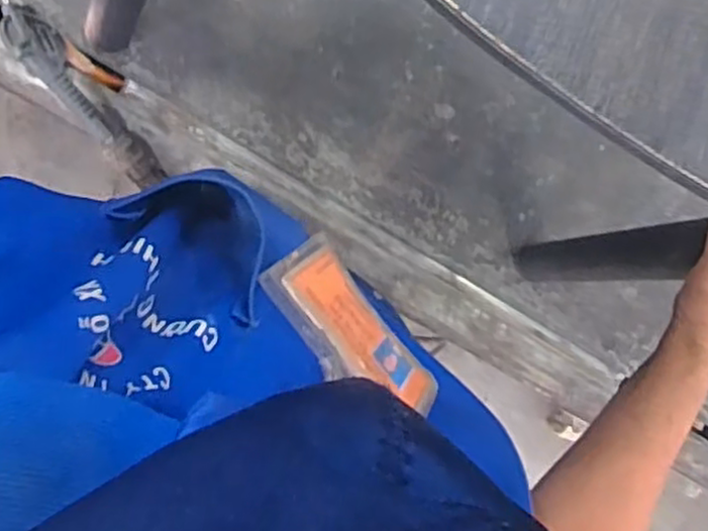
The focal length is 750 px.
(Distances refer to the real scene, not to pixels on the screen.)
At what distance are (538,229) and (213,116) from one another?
351 mm

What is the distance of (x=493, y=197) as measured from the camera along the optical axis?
766 mm

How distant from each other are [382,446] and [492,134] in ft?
2.22

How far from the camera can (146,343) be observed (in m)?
0.27

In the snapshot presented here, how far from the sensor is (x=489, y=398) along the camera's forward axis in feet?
5.10

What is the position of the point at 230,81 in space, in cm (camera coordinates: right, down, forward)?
(-11.6, -17.4, 70.9)

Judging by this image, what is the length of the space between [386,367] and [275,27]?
1.505ft

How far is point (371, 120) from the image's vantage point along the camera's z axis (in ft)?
2.42

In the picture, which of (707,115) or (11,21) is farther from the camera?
(11,21)

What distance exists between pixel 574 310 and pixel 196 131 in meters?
0.43

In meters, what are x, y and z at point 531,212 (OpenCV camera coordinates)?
(0.185, -0.055, 0.782)

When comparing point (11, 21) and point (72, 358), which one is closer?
point (72, 358)

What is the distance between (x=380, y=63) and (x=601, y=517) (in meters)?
0.47

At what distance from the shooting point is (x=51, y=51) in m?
0.65

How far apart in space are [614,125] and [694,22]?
5.2cm

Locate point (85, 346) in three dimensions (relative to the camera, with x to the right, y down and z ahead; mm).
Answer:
(-78, 24, 220)

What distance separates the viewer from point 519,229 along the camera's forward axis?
78.2 cm

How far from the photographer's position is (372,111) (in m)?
0.74

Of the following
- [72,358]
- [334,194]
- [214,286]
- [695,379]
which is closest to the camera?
[72,358]

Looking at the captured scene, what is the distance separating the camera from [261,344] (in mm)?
296

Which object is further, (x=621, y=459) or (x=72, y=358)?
(x=621, y=459)

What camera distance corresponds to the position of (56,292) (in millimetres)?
222

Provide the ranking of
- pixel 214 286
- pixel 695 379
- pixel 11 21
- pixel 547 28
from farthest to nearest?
pixel 11 21, pixel 695 379, pixel 214 286, pixel 547 28
